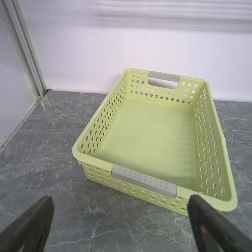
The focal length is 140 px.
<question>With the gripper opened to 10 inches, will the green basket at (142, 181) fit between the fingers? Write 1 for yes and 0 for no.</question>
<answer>1</answer>
